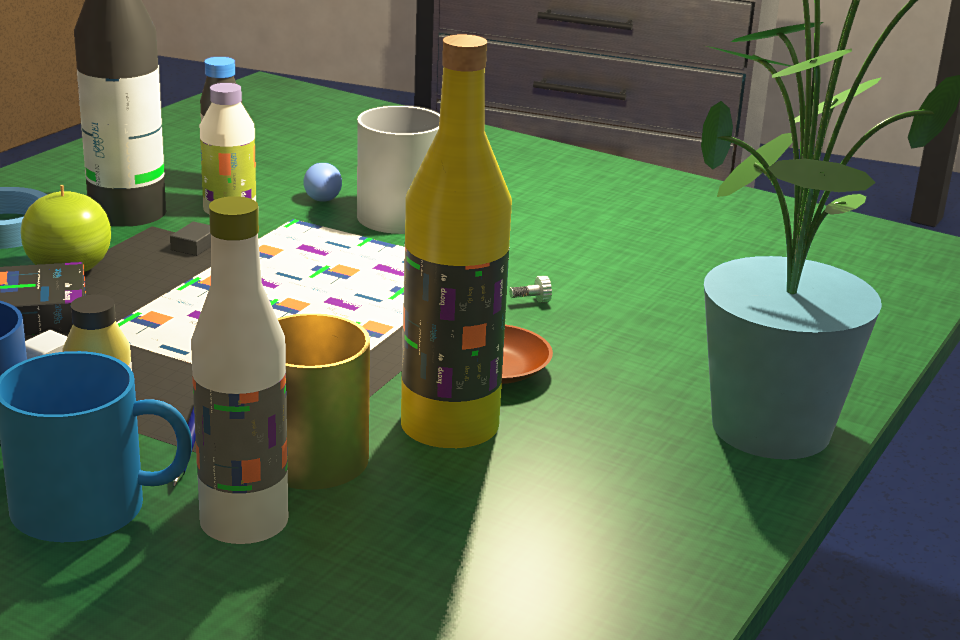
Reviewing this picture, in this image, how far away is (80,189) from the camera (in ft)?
5.010

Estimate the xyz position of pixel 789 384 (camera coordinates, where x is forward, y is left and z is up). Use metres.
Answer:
(1.068, -0.224, -0.047)

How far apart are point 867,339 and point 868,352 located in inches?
7.97

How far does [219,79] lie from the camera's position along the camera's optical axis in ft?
4.892

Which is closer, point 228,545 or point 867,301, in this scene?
point 228,545

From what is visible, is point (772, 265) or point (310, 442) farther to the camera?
point (772, 265)

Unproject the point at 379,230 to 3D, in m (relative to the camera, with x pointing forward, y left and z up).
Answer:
(1.462, 0.100, 0.089)

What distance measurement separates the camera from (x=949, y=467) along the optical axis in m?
2.263

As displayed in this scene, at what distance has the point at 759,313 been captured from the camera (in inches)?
41.87

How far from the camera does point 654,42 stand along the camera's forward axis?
244.2 centimetres

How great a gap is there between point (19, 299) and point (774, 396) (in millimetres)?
623

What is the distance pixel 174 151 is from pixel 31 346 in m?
0.512

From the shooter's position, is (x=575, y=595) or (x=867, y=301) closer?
(x=575, y=595)

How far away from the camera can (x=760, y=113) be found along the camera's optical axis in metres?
2.651

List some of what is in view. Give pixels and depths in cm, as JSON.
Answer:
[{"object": "bottle", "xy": [456, 267], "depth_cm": 103.7}, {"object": "bolt", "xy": [535, 290], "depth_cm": 132.4}]

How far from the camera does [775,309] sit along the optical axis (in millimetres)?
1071

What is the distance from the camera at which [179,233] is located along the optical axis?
55.04 inches

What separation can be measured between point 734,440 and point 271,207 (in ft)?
1.960
